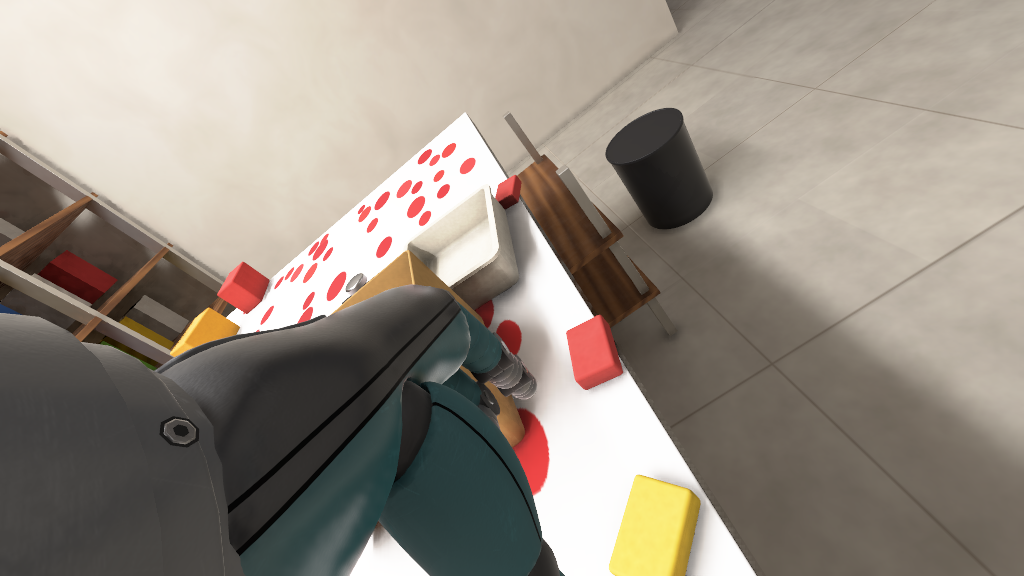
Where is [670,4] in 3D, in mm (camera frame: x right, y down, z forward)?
(1066, -1906, 2934)

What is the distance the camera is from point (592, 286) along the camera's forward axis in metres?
1.29

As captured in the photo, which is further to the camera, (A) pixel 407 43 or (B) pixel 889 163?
(A) pixel 407 43

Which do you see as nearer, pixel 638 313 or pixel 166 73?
pixel 638 313

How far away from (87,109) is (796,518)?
10.616ft

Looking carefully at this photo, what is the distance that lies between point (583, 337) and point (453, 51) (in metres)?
2.42

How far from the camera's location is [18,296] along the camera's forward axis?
2.06m

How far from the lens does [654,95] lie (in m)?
2.25

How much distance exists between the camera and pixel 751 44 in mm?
2002

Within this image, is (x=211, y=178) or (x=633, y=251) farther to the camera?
(x=211, y=178)

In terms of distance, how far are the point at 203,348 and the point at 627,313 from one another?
1.14 m

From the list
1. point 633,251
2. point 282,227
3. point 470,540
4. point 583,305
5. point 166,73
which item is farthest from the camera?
point 282,227

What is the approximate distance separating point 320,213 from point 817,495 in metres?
2.67

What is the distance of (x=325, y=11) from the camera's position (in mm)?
2150

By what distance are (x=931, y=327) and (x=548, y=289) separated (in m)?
0.94

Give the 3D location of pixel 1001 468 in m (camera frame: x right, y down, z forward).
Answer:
(0.802, 0.296, 0.715)

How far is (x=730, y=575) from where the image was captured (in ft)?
0.72

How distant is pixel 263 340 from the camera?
7.3 cm

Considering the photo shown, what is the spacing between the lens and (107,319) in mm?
1949

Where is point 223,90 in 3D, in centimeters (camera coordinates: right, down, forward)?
(-147.6, -101.1, 223.3)

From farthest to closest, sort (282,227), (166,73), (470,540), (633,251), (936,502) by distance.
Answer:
1. (282,227)
2. (166,73)
3. (633,251)
4. (936,502)
5. (470,540)

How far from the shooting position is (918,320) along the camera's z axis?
917mm

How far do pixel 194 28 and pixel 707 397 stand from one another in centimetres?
269.4
